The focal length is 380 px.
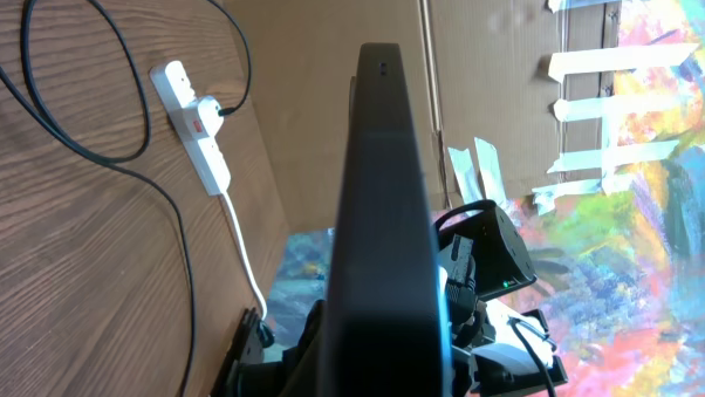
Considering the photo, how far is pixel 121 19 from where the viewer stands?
0.461 meters

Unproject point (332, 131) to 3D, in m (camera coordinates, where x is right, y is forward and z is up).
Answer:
(-0.051, 0.942, 0.164)

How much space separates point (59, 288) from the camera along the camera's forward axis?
0.311 metres

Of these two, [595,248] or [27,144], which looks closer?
[27,144]

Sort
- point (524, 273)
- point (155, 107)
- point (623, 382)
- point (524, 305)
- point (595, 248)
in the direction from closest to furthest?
point (524, 273) → point (155, 107) → point (595, 248) → point (524, 305) → point (623, 382)

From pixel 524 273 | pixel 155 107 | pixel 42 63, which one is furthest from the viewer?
pixel 155 107

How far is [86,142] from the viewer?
0.372m

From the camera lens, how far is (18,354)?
0.887 feet

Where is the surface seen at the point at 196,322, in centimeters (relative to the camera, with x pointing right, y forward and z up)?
(-20.9, 50.4, -16.6)

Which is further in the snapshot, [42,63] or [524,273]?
[42,63]

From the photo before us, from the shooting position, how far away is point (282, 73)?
889 millimetres

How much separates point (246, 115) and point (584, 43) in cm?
77.9

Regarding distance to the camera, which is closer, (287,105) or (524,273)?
(524,273)

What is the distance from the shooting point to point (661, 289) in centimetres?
112.0

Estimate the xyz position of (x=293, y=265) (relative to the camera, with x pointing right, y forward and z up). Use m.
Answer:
(-0.170, 1.089, -0.191)

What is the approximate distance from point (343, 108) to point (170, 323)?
0.628 metres

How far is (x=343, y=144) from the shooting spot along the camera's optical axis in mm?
954

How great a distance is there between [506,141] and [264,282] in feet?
2.172

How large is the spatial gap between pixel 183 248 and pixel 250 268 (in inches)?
8.02

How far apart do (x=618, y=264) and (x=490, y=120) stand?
0.599 metres

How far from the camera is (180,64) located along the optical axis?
0.538 m

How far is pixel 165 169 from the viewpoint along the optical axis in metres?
0.498

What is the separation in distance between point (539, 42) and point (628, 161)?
0.400 m
